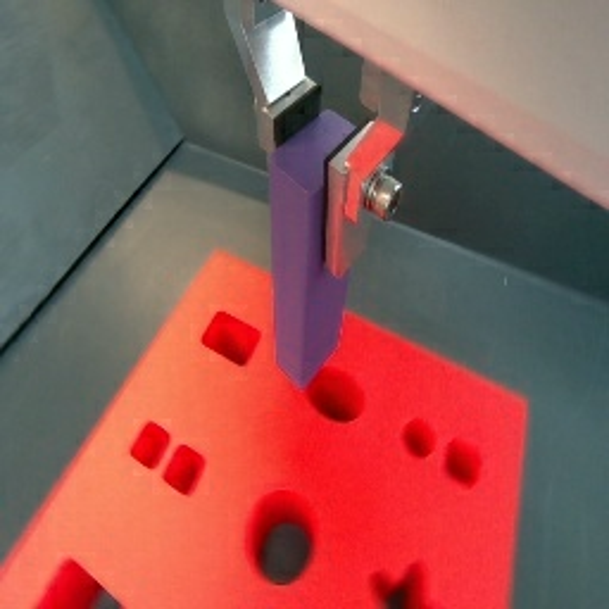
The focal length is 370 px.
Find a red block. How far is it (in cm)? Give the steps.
Position in the image: (398, 467)
Edges: (93, 431), (524, 431)
Span in the image = 524 - 93 = 431 px
Real span: about 25.3 cm
Depth = focal length * real span / span in the image = 370 * 25.3 / 431 = 21.7 cm
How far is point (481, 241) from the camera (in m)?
0.340
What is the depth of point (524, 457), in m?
0.256
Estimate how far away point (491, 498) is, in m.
0.197
